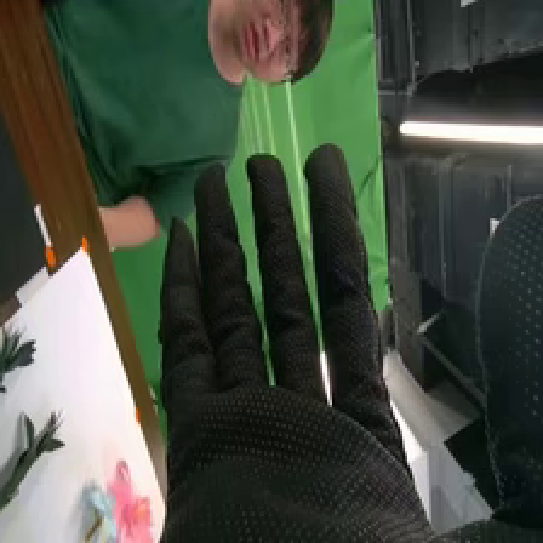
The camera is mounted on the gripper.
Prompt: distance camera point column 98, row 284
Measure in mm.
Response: 361 millimeters

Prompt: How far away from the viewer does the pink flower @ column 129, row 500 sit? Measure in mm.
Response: 321 millimeters

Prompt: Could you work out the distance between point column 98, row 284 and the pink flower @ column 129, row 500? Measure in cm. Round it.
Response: 16 centimeters

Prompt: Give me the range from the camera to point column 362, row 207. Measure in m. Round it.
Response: 1.54 meters

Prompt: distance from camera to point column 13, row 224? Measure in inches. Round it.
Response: 10 inches

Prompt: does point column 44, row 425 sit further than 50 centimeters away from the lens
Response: no

